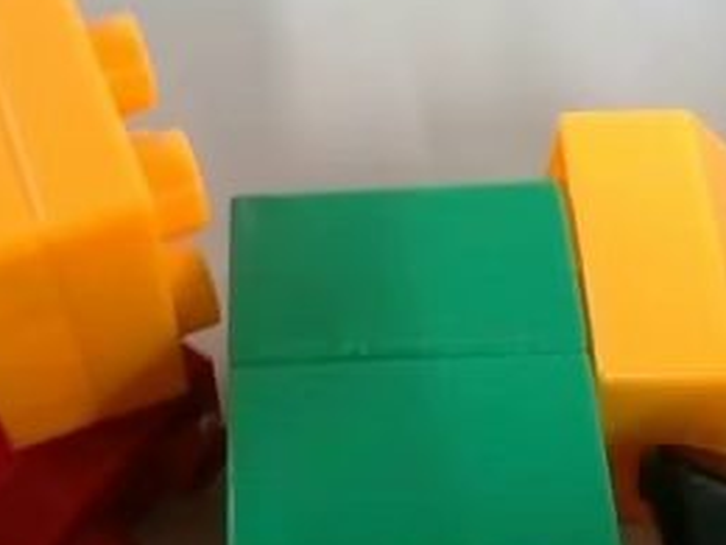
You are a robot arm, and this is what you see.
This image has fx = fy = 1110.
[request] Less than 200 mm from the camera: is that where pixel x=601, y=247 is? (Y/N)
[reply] Y
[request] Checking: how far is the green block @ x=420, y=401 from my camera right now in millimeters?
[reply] 95 mm
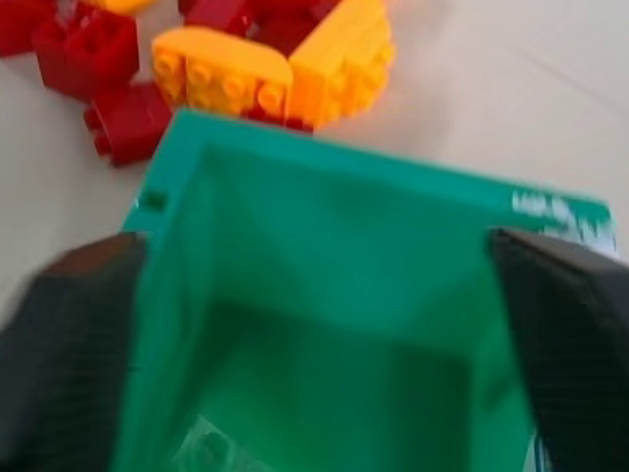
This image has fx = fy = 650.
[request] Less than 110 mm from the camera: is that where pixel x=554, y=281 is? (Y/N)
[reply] Y
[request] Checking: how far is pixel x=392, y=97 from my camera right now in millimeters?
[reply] 289 mm
